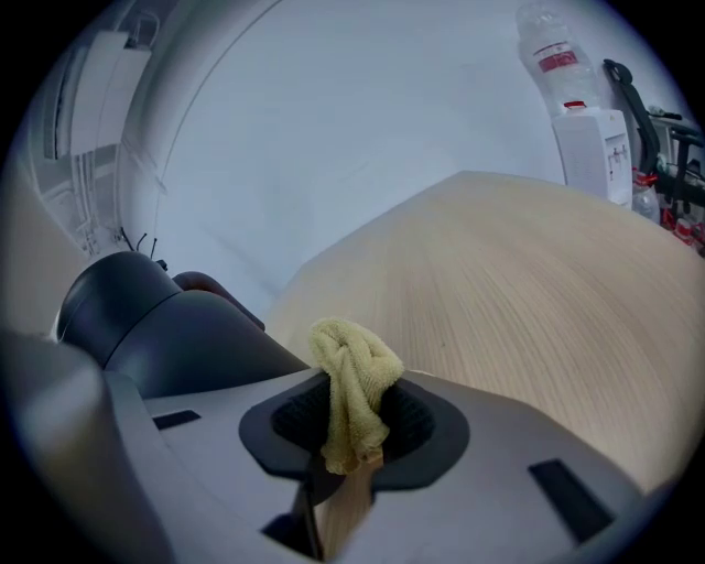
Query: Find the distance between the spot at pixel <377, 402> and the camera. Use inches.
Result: 3.4 in
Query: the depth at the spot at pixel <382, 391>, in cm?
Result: 8.5 cm
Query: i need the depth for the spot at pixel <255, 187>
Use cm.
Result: 83.7 cm
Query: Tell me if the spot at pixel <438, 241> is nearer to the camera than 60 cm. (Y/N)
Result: Y
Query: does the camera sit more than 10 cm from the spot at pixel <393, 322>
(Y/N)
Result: Y
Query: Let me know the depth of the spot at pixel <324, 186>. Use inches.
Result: 30.9 in
